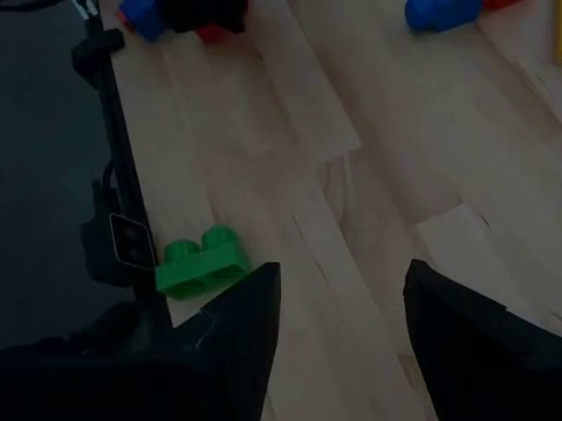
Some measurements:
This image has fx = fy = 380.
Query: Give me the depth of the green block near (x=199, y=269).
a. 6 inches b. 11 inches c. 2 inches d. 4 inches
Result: b
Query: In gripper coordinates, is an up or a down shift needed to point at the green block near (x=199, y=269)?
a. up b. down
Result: b
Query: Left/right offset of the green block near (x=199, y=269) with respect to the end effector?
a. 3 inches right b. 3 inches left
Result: b
